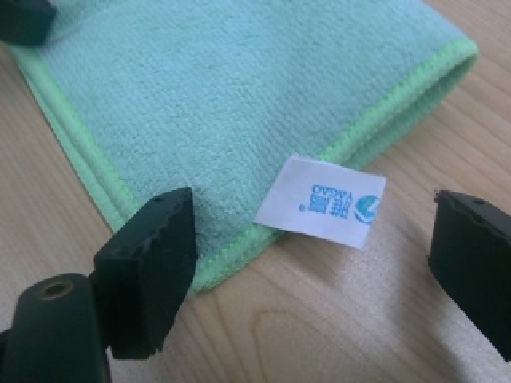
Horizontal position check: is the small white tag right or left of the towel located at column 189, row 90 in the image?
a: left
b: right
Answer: b
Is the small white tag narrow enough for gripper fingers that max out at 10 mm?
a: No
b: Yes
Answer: a
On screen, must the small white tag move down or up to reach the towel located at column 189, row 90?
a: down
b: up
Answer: b
